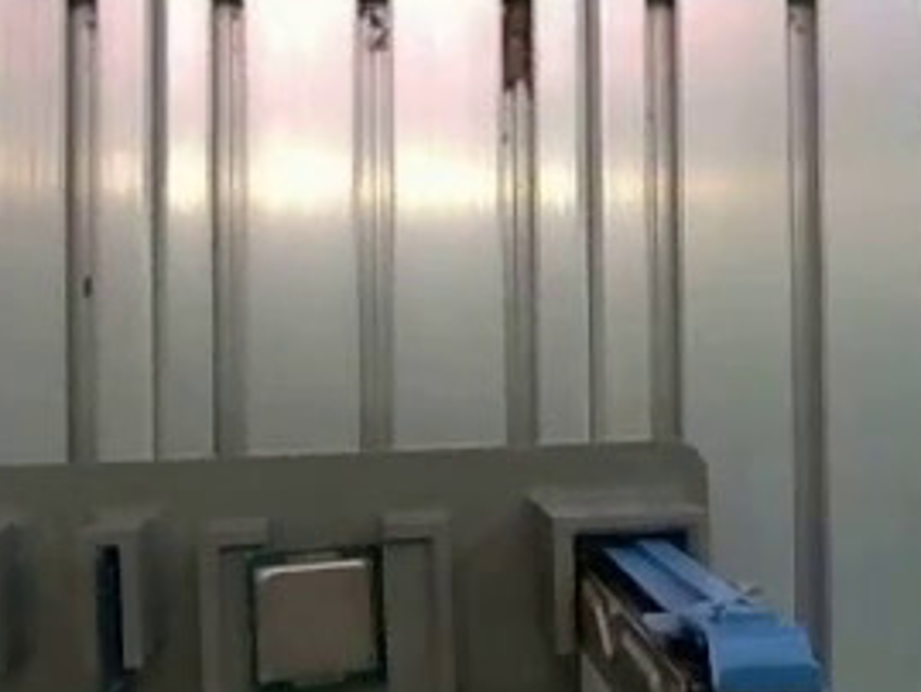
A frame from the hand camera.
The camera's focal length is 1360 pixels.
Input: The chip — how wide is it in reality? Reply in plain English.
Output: About 3.1 cm across.
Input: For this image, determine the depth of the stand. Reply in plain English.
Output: Maybe 35.8 cm.
